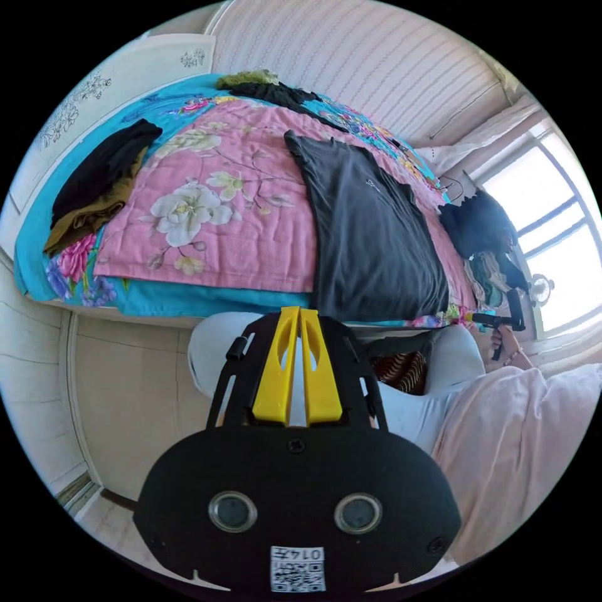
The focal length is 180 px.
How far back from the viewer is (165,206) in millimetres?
197

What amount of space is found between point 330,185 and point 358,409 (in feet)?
1.400

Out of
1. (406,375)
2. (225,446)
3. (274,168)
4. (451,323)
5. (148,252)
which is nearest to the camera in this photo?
(225,446)

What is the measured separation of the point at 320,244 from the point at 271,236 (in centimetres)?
8.4

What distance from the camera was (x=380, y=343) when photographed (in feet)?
1.924

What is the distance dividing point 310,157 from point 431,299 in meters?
0.496

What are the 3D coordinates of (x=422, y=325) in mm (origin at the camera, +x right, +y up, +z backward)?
(356, -58, -453)

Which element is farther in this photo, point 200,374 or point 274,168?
point 274,168

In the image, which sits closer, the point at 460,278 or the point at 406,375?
the point at 406,375

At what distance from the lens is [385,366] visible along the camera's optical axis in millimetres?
457

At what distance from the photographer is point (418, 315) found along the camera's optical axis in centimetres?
41.8

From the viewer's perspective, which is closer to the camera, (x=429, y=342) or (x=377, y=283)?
(x=377, y=283)

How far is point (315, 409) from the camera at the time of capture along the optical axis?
6.1 cm

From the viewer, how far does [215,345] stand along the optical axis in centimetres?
20.5

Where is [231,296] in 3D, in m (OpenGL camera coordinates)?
(-0.110, 0.015, -0.255)

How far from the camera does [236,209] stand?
248 millimetres

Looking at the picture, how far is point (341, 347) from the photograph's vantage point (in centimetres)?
8.9

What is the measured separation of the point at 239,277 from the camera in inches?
9.68

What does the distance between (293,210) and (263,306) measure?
0.181m

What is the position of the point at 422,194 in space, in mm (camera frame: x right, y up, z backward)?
(608, 570, -664)

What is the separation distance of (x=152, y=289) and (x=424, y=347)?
80.0 cm

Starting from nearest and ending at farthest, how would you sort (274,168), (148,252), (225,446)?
(225,446)
(148,252)
(274,168)

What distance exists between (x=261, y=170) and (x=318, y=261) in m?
0.227
